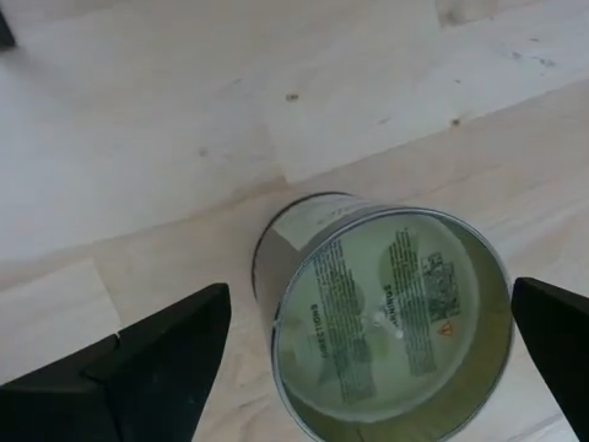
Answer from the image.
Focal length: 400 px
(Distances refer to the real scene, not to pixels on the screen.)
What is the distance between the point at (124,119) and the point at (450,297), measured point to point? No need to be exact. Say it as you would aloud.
Fifteen centimetres
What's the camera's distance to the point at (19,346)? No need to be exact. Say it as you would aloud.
Eighteen centimetres
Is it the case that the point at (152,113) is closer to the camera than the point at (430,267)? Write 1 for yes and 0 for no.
0
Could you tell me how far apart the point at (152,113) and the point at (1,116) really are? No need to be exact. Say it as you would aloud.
Six centimetres
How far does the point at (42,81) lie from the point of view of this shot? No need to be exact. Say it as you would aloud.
Seventeen centimetres
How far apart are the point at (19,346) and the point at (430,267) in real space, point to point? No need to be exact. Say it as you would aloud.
Eighteen centimetres
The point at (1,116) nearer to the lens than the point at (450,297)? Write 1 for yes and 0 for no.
0
